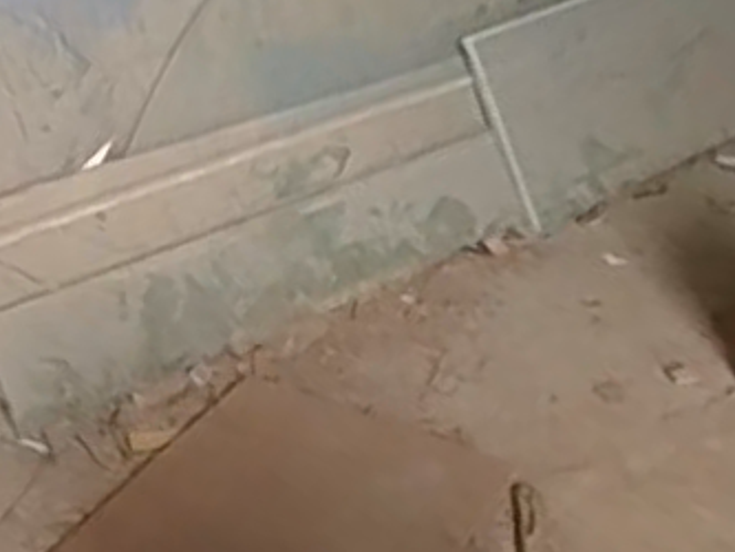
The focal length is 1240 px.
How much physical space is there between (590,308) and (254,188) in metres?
0.474

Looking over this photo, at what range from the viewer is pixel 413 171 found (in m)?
1.754

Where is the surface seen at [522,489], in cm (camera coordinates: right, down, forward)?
(15.4, 22.4, 135.7)

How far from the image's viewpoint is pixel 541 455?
1.443 meters

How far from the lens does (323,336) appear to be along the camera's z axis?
1570 millimetres

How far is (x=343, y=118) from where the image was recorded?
66.05 inches

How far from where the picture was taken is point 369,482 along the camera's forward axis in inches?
50.39

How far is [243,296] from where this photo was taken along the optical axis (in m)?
1.507

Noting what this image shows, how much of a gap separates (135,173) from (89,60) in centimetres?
14.3

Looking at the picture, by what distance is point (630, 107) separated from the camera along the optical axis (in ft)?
6.765

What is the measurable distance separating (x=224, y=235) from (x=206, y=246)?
2.8 cm

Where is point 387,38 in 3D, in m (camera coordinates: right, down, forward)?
(0.018, -0.315, 1.733)

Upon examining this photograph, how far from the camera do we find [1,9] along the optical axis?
130.4 centimetres

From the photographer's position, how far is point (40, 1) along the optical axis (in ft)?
4.398

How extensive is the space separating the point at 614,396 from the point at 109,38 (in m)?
0.727

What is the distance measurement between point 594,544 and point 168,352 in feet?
1.636

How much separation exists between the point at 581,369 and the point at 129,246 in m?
0.574

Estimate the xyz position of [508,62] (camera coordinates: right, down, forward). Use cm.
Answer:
(18.8, -30.2, 189.7)
